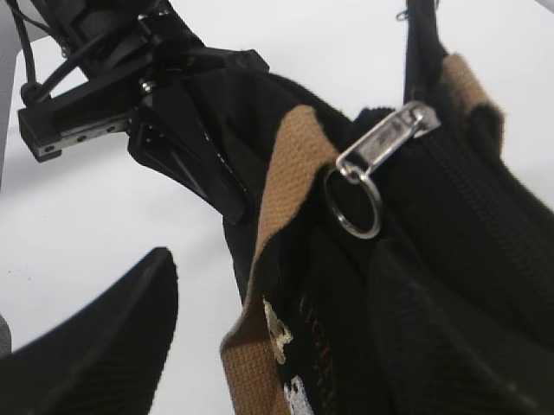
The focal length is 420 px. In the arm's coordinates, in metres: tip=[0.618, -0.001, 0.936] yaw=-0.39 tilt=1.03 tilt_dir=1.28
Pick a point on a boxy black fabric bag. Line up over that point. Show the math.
Boxy black fabric bag: pixel (329, 346)
Where the gripper would land: (298, 343)
Error right in the image ≈ 0.013 m
Error up in the image ≈ -0.005 m
Image right, in the arm's axes = (cos(yaw), sin(yaw)) = (cos(-0.39), sin(-0.39)) = (0.925, -0.380)
Image up, in the arm's axes = (-sin(yaw), cos(yaw)) = (0.380, 0.925)
Move = error right * image right + error up * image up = 0.013 * (0.925, -0.380) + (-0.005) * (0.380, 0.925) = (0.010, -0.010) m
Target = tip + move = (0.618, -0.001) + (0.010, -0.010) = (0.628, -0.011) m
Distance to move = sqrt(0.010^2 + (-0.010)^2) = 0.014 m
Lined up to begin with (within 0.02 m)? 0.014 < 0.02, so yes
